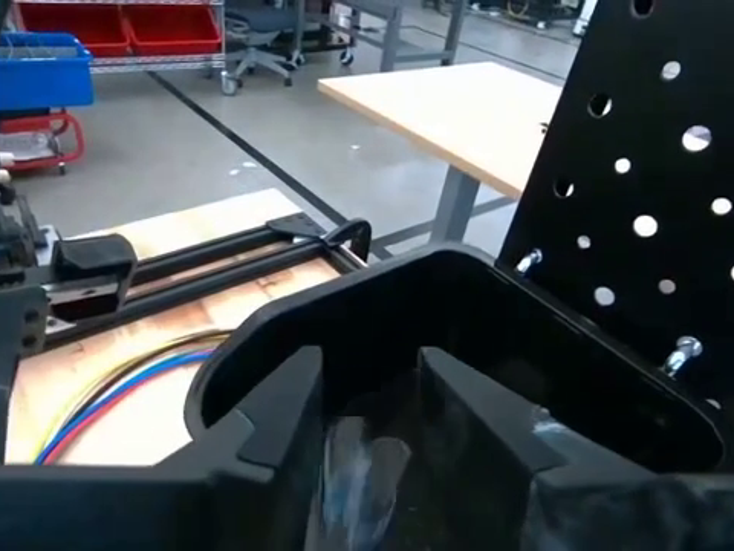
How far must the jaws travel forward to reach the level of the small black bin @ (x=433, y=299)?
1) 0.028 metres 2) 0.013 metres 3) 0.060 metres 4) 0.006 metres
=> 3
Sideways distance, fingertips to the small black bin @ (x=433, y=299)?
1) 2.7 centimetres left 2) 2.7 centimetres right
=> 2
